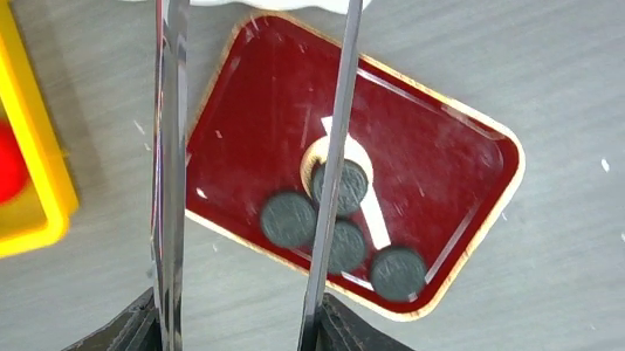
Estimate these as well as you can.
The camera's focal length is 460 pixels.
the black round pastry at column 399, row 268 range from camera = 371 mm
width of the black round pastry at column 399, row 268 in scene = 44 mm
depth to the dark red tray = 358 mm
